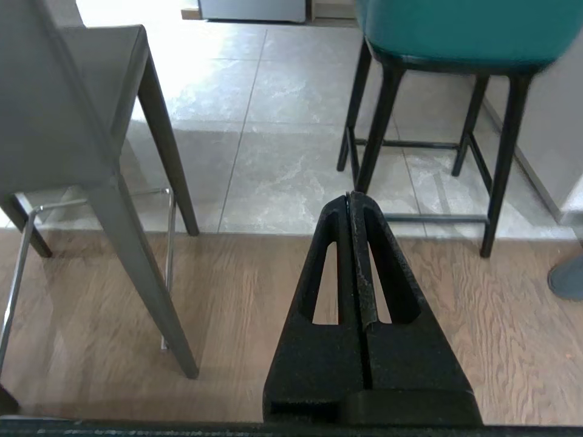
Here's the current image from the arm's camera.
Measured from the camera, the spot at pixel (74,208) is 1242 mm away.
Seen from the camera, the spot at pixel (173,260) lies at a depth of 1097 mm.
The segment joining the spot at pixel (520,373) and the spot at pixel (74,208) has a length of 1299 mm.
